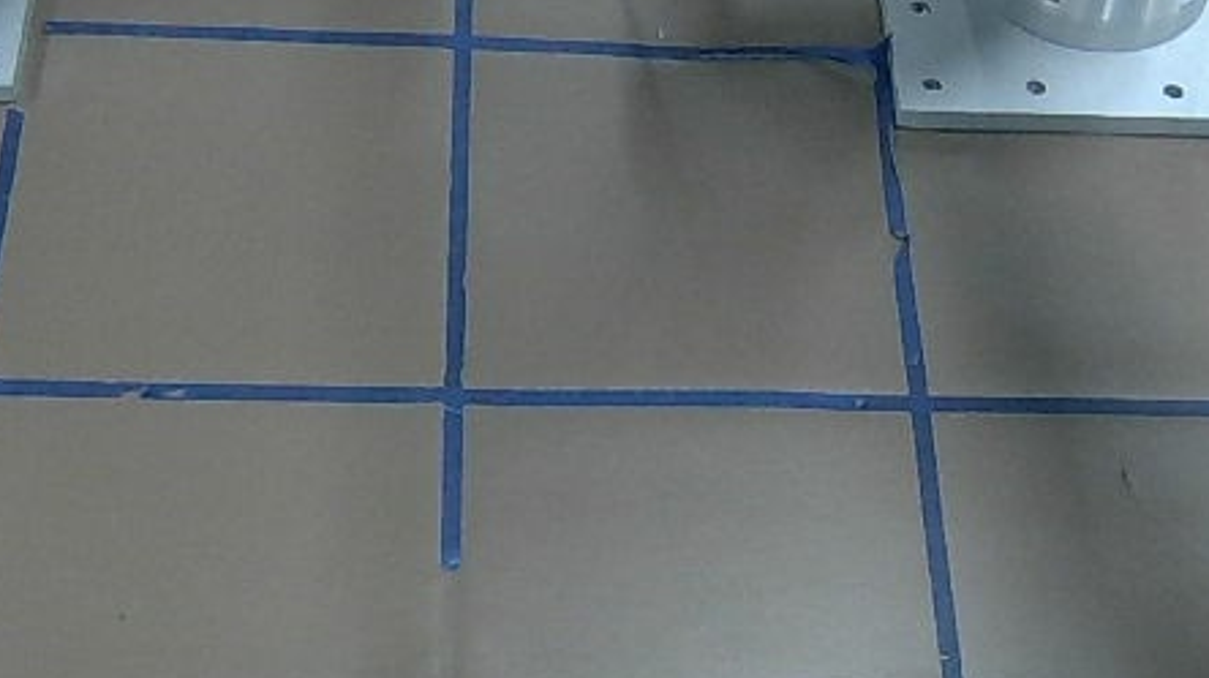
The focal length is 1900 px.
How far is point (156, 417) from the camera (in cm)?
95.6
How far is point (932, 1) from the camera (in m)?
1.100
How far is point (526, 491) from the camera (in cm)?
94.6
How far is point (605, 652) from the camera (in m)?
0.900
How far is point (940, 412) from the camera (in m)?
0.982
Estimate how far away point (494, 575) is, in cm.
92.0
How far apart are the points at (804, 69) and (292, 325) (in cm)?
33.7
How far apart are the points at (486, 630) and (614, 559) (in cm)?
7.5
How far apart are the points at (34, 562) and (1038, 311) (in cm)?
53.8
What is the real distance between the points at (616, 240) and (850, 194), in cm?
13.4
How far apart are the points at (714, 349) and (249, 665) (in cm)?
29.4
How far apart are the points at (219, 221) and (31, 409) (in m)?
0.153
